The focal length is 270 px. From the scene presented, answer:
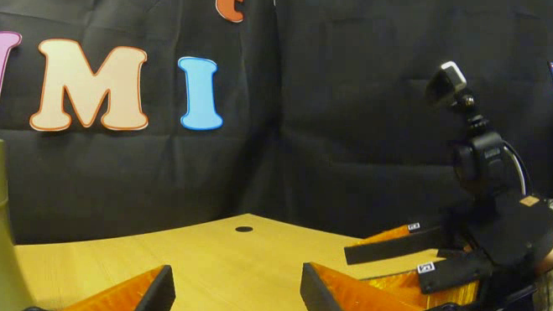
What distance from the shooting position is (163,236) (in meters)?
0.674

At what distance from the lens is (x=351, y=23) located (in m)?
0.968

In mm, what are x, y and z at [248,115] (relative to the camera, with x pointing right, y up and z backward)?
(-104, 175, -999)

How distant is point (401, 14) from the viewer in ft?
2.782

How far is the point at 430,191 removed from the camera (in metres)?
0.809

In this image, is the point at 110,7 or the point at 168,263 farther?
the point at 110,7

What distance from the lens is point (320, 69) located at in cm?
104.0

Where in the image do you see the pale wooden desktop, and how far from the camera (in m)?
[238, 264], 0.510 m

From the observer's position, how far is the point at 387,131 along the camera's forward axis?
895mm

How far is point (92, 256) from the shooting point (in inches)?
17.79

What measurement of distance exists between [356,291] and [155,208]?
28.94 inches

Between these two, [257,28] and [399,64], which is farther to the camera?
[257,28]

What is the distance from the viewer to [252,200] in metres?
1.006

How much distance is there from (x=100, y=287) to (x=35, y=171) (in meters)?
0.384

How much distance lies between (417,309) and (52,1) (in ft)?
3.208

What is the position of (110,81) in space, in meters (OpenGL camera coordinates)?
(-0.460, 0.238, -0.613)

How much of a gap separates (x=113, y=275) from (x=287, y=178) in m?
0.809

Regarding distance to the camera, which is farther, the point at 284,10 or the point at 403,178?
the point at 284,10
